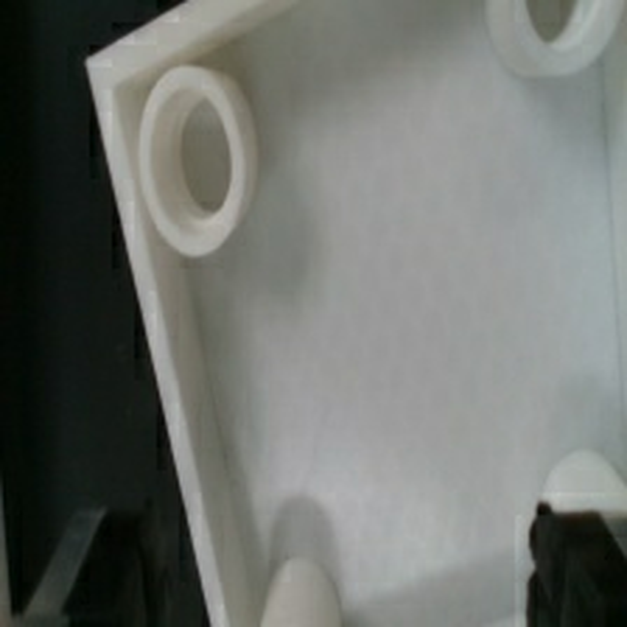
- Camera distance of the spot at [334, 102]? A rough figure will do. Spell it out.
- Sixteen centimetres.
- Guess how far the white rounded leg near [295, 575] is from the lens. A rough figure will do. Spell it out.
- Eighteen centimetres.
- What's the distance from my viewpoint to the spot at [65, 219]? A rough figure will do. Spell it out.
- Seventeen centimetres.
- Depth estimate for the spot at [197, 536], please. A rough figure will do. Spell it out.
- Fifteen centimetres.
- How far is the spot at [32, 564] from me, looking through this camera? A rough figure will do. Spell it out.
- Nineteen centimetres.
